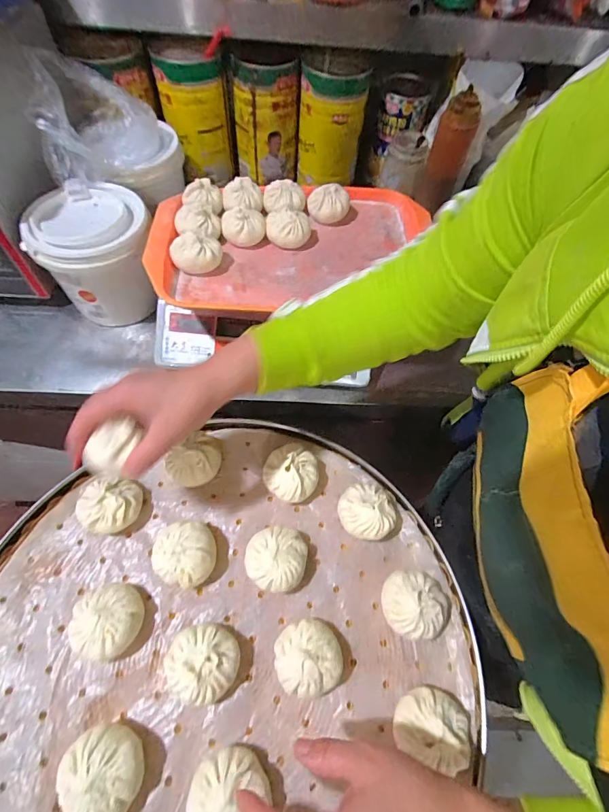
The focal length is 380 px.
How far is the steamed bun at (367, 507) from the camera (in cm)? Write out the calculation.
Edges: (336, 511), (397, 511)
Physical span ≈ 7.2 cm
Span in pixels = 397 - 336 = 61 px
Distance = focal length * physical span / span in pixels = 380 * 7.2 / 61 = 44.9 cm
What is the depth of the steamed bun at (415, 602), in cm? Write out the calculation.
Edges: (415, 570), (415, 641)
Physical span ≈ 7.5 cm
Span in pixels = 641 - 570 = 71 px
Distance = focal length * physical span / span in pixels = 380 * 7.5 / 71 = 40.1 cm
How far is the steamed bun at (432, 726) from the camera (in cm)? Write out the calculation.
Edges: (431, 686), (432, 769)
Physical span ≈ 8.0 cm
Span in pixels = sqrt((432 - 431)^2 + (769 - 686)^2) = 83 px
Distance = focal length * physical span / span in pixels = 380 * 8.0 / 83 = 36.6 cm
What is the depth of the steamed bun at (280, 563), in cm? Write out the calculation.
Edges: (276, 525), (276, 594)
Physical span ≈ 7.6 cm
Span in pixels = 594 - 525 = 69 px
Distance = focal length * physical span / span in pixels = 380 * 7.6 / 69 = 41.9 cm
